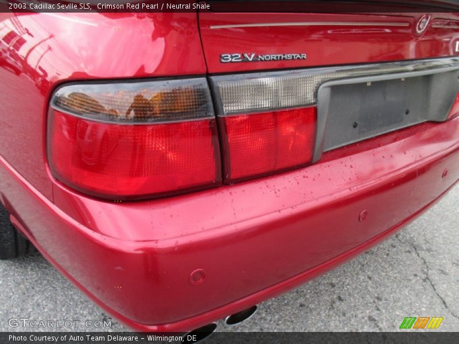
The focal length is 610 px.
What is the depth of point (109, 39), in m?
0.978
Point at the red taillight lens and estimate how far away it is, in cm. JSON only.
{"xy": [134, 143], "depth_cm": 99.8}
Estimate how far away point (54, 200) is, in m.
1.084
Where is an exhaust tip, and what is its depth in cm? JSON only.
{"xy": [240, 316], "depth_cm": 126.3}
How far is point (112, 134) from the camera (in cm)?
99.2
